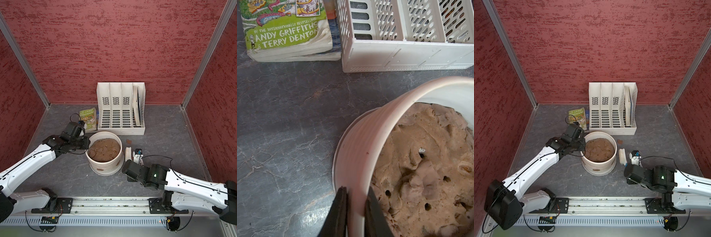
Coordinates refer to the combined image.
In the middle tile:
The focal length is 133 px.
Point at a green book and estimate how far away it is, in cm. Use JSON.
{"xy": [288, 30], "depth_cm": 21.0}
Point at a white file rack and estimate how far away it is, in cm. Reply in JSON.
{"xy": [413, 55], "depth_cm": 24.2}
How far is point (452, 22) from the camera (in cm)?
29.0
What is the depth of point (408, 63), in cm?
26.8
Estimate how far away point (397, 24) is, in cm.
21.5
